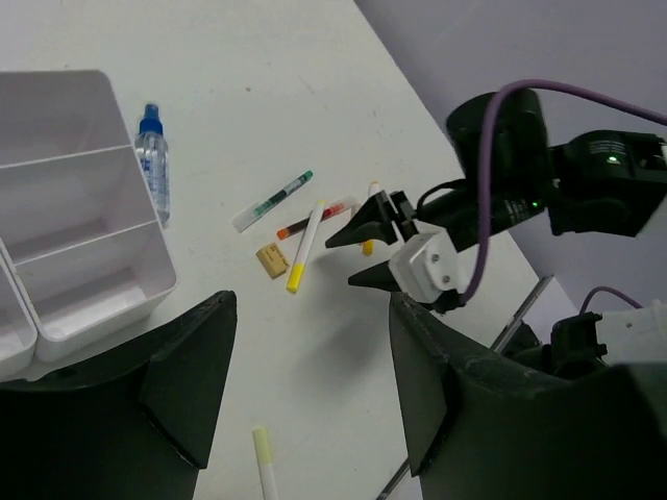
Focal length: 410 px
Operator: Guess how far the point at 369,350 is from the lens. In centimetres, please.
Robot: 47.7 centimetres
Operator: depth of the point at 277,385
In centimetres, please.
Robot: 39.7 centimetres
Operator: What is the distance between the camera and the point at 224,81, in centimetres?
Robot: 51.9 centimetres
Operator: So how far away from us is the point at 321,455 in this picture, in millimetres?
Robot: 393 millimetres
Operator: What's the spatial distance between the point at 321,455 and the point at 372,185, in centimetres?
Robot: 36.8 centimetres
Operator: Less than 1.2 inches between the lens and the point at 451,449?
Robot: nope
